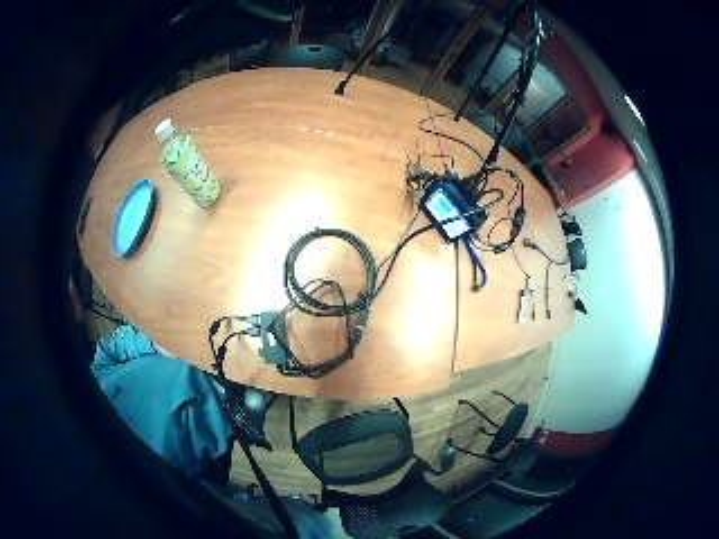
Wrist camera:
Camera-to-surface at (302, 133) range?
0.364 meters

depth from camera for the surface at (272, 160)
0.332 meters

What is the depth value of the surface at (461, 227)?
0.316 meters

